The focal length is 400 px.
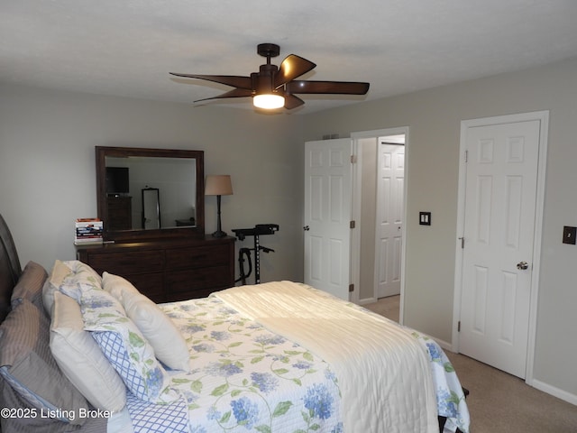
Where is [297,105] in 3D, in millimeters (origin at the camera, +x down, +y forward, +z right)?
(-756, 2730, 64)

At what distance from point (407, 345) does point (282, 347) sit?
0.64 m

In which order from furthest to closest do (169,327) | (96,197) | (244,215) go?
(244,215) → (96,197) → (169,327)

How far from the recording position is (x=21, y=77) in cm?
341

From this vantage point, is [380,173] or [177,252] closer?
[177,252]

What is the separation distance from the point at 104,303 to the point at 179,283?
234 centimetres

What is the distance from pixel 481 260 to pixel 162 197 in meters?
3.23

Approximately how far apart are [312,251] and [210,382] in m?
3.46

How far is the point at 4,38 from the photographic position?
2482 mm

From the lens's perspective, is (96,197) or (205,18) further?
(96,197)

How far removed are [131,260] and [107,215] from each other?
0.58 m

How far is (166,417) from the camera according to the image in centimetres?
152

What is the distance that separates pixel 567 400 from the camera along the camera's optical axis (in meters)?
2.88

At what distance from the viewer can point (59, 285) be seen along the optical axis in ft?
6.72

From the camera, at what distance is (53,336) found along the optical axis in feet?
4.88

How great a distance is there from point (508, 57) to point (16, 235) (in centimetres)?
438

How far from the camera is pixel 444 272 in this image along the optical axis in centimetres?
373

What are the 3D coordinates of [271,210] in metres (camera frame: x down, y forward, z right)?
(-0.08, 5.23, -0.22)

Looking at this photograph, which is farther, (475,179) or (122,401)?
(475,179)

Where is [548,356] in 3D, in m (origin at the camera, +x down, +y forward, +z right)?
(1.05, 3.00, 1.94)

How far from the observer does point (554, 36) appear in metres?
2.38

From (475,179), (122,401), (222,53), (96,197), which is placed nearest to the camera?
(122,401)

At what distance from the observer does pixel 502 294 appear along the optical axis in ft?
10.8
